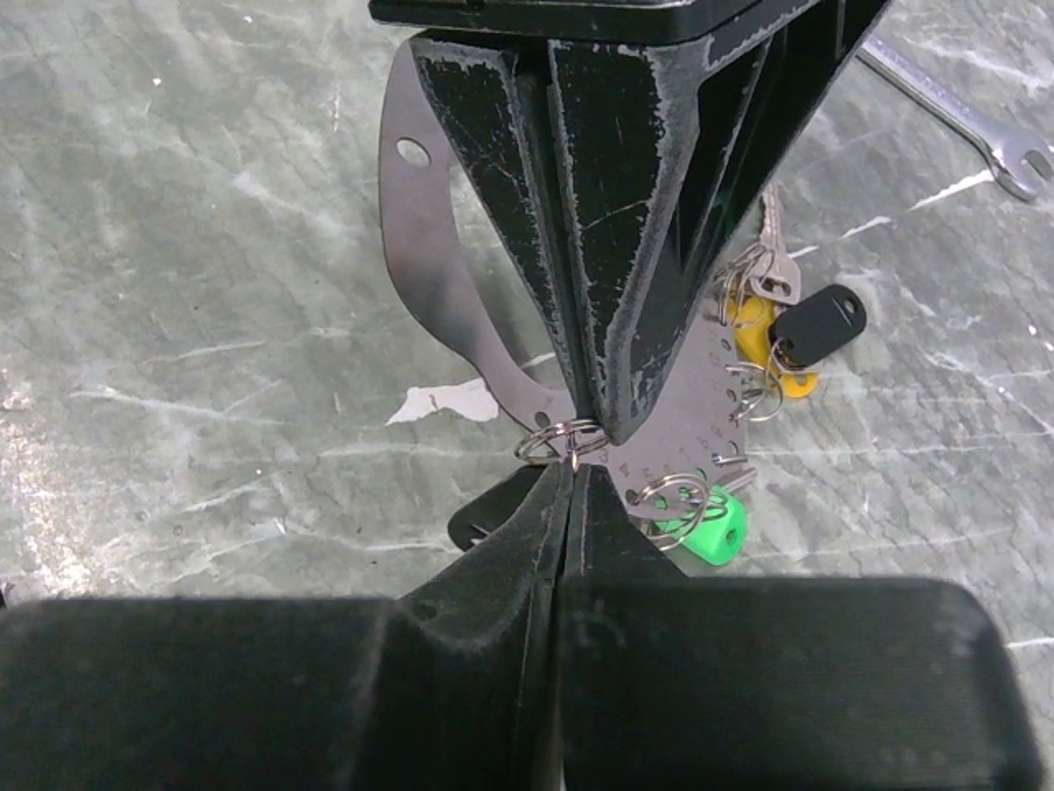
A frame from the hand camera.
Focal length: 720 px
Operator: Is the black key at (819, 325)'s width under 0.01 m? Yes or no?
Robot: No.
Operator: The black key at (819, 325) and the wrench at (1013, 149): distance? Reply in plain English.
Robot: Close to 0.148 m.
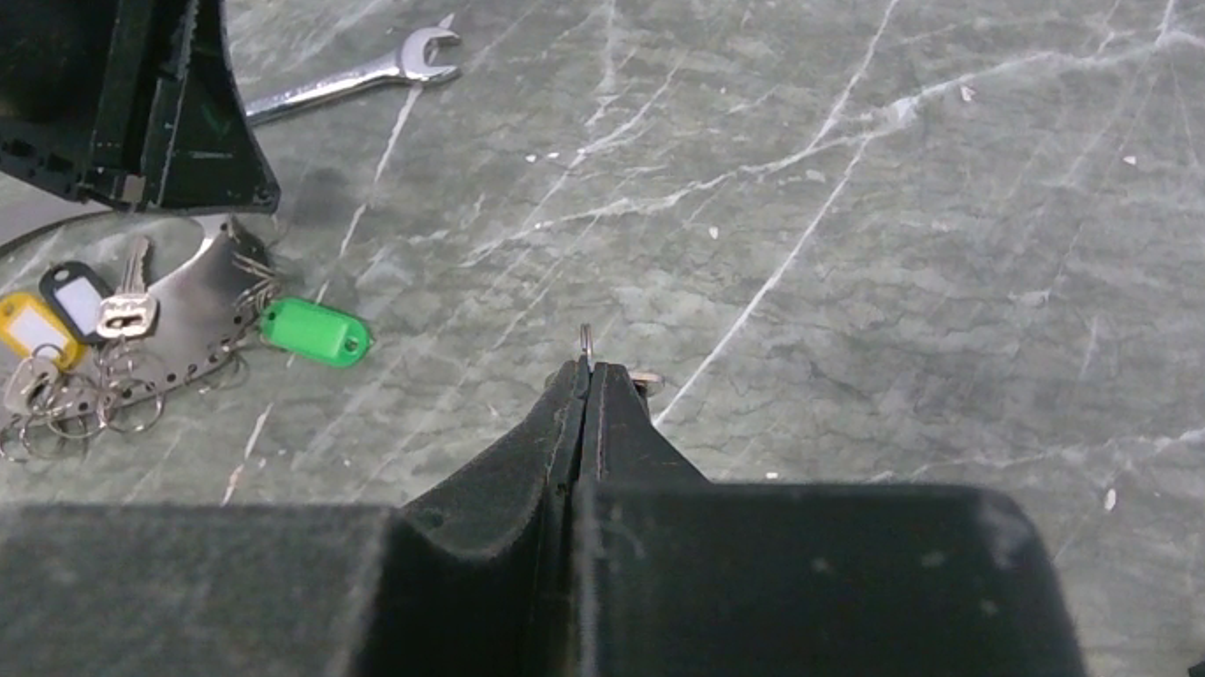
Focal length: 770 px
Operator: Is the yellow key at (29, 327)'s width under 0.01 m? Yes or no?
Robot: No.
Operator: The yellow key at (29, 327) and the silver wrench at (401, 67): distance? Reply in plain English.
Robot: Close to 0.205 m.
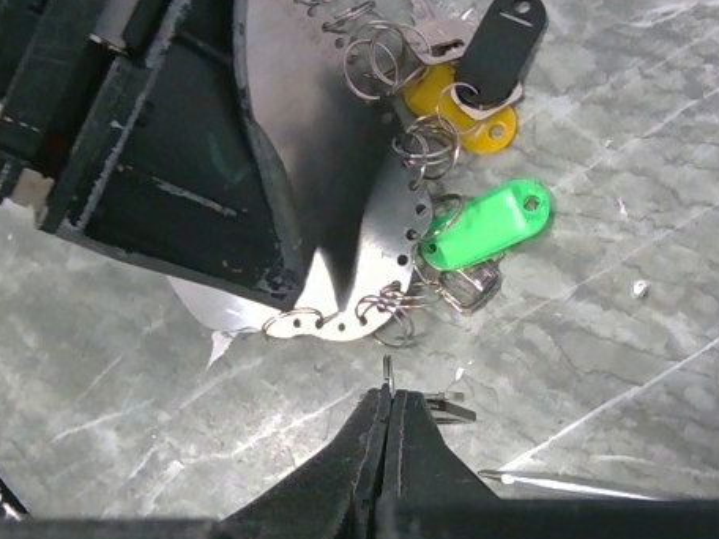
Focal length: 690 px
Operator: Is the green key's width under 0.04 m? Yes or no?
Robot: Yes.
